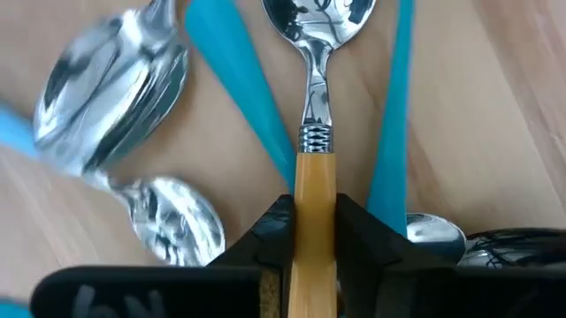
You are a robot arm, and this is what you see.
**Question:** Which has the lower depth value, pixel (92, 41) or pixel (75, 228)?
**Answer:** Pixel (92, 41).

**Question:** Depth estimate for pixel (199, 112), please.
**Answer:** 4.1 in.

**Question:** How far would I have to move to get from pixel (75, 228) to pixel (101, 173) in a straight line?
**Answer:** 1.3 in.

